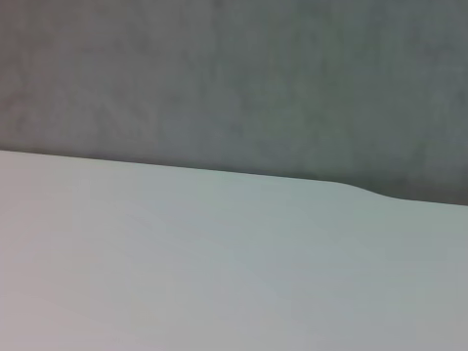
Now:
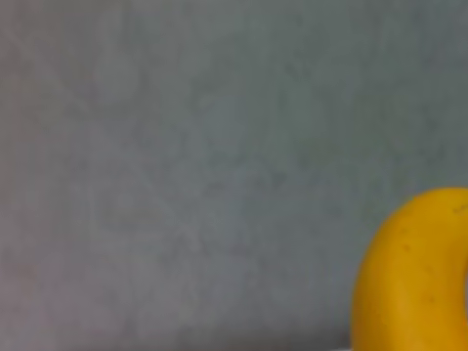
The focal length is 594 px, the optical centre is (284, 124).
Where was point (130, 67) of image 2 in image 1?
out of view
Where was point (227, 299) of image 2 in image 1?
out of view
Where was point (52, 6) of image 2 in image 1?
out of view
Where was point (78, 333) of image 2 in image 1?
[372, 152]
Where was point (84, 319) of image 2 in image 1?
[379, 139]
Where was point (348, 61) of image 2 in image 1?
out of view
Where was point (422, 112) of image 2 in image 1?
out of view
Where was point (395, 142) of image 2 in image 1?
out of view
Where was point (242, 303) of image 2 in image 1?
out of view
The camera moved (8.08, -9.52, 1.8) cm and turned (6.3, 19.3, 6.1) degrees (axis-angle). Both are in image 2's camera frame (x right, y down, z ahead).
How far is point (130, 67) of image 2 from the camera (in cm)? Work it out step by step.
Match in image 1: out of view, so can't triangulate
Estimated depth ≈ 49.8 cm
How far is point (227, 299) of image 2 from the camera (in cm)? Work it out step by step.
Match in image 1: out of view, so can't triangulate
Estimated depth ≈ 56.8 cm
